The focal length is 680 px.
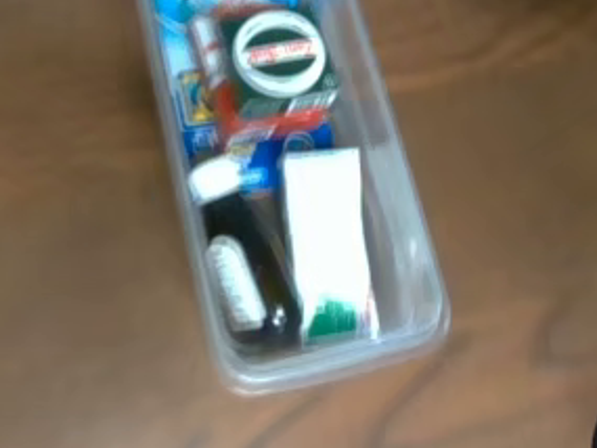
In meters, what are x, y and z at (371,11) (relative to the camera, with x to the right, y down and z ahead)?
(0.058, -0.170, 0.538)

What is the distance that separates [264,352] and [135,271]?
0.104m

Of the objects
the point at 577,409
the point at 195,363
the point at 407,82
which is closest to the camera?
the point at 195,363

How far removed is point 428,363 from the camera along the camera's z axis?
478mm

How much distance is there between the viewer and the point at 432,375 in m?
0.476

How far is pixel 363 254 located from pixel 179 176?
127 millimetres

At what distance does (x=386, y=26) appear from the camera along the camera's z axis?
0.538m

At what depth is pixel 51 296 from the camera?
435 millimetres

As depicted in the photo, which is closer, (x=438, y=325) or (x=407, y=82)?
(x=438, y=325)

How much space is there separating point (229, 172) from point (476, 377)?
22.4cm

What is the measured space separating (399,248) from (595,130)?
239 mm

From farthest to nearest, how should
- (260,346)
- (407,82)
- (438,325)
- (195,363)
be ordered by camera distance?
(407,82)
(195,363)
(260,346)
(438,325)

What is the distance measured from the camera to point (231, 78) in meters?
0.411

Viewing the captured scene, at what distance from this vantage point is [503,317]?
1.634ft

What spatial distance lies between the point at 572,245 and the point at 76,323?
362mm

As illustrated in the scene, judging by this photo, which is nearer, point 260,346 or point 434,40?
point 260,346

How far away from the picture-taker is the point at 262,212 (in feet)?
1.461

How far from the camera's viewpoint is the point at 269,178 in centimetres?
45.3

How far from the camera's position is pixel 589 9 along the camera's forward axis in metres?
0.583

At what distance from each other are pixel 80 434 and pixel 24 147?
19.2cm

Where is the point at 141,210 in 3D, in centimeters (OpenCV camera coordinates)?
(-10.8, -1.0, 46.1)

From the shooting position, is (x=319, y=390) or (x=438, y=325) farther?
(x=319, y=390)

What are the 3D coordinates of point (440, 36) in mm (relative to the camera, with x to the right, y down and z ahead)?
(114, -151, 545)
